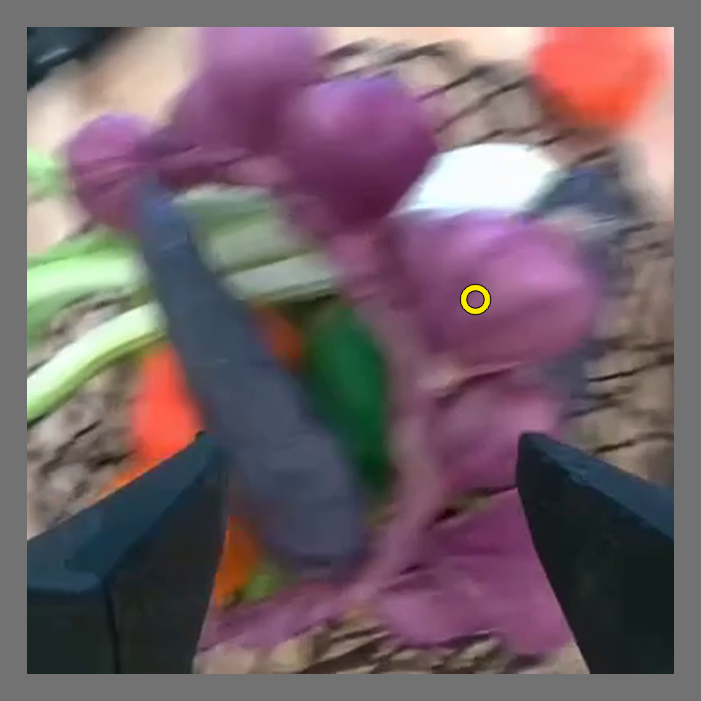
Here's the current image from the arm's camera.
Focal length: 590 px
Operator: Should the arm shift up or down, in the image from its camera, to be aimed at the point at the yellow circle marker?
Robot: Up.
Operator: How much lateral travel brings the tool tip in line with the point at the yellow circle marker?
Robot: Right by 1.2 inches.
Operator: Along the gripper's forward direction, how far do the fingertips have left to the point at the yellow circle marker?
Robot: 2.4 inches.
